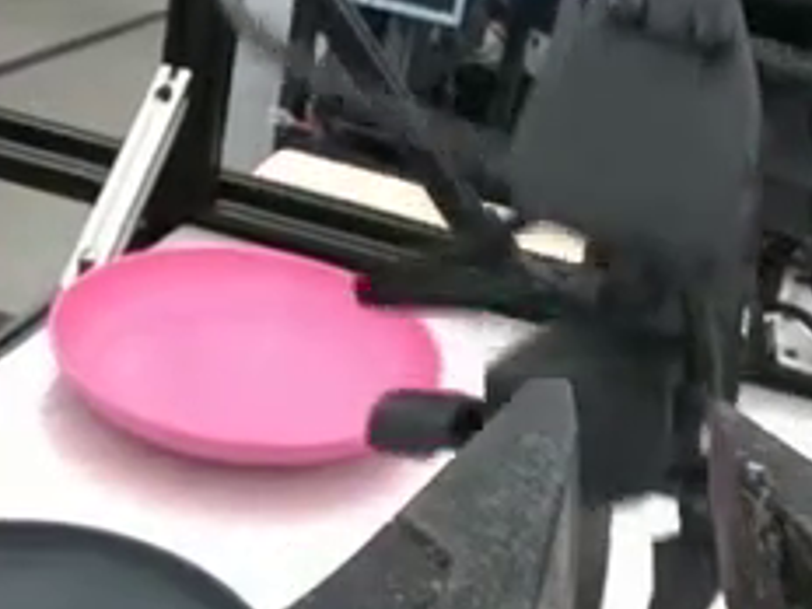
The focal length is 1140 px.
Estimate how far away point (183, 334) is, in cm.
59.0
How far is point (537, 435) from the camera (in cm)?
9.2
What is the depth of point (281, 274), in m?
0.638
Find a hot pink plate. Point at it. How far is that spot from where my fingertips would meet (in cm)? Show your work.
Where the fingertips would meet: pixel (626, 420), depth ≈ 10.9 cm
Hot pink plate: pixel (225, 355), depth ≈ 58.2 cm
Ahead = object depth - fingertip depth = 58.2 - 10.9 = 47.3 cm
Right of the fingertips ≈ -16.0 cm
Down from the fingertips ≈ 4.7 cm
Total distance = sqrt(ahead^2 + right^2 + down^2) = sqrt(47.3^2 + (-16.0)^2 + 4.7^2) = 50.2 cm
